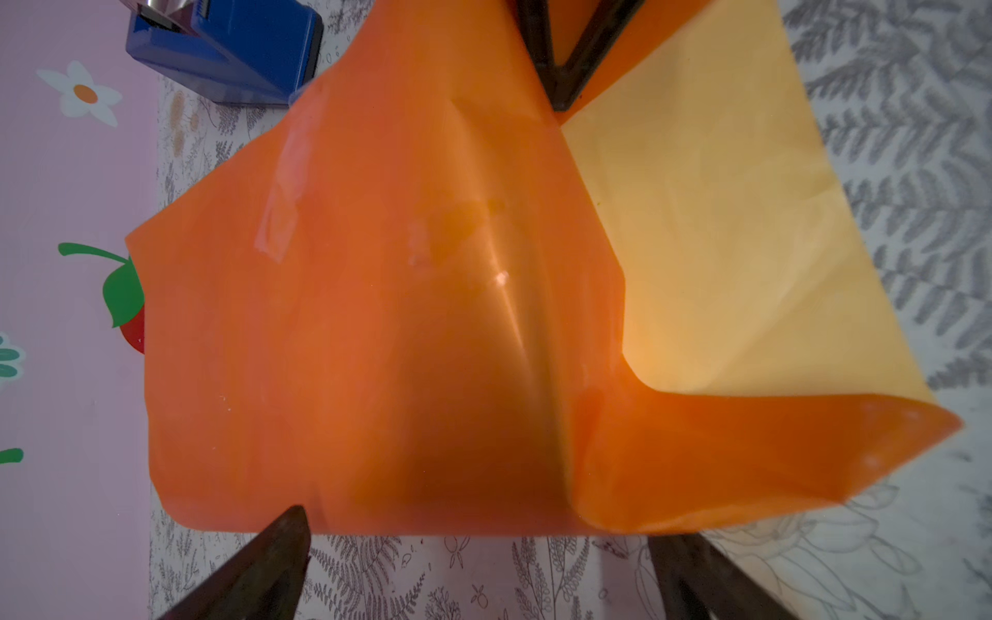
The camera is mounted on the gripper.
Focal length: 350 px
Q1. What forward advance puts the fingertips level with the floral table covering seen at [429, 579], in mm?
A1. 40 millimetres

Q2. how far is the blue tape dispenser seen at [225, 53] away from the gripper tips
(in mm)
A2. 290 millimetres

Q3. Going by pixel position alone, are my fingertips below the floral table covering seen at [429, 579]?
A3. No

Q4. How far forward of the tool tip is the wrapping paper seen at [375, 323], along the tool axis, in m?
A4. 0.025 metres

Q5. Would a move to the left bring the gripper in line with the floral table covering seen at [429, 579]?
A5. Yes

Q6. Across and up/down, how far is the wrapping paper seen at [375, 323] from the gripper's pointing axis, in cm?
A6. Left by 3.1 centimetres, up by 4.4 centimetres

